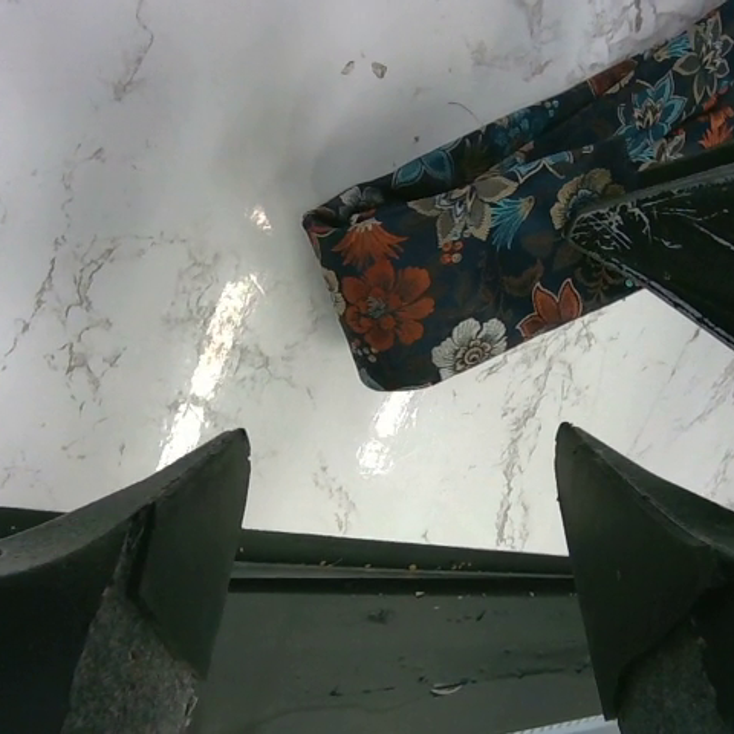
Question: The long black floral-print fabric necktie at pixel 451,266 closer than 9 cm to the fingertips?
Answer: yes

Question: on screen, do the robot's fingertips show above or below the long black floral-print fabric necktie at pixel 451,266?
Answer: below

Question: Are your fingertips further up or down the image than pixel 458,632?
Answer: up

